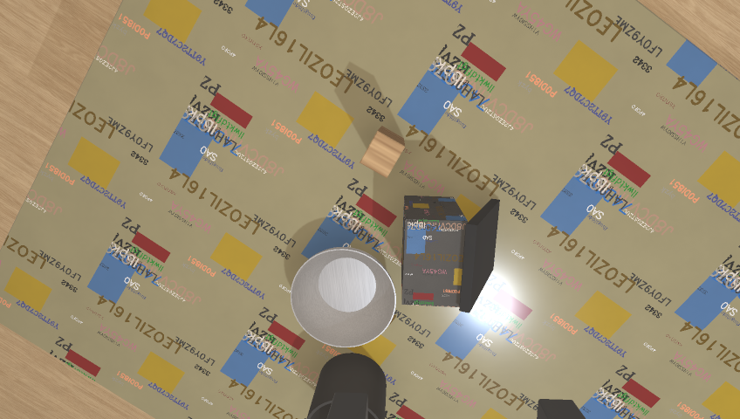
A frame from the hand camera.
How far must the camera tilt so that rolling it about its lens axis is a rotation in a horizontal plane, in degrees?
14
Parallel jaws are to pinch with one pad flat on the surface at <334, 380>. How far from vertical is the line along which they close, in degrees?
90
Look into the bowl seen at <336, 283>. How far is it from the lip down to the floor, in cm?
4.1
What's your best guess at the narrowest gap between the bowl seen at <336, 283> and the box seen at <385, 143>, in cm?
9.7
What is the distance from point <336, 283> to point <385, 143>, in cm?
21.4
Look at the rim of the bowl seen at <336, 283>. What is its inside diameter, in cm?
11.8
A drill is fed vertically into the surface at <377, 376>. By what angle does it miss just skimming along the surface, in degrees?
0
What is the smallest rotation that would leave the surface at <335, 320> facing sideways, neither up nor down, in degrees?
43
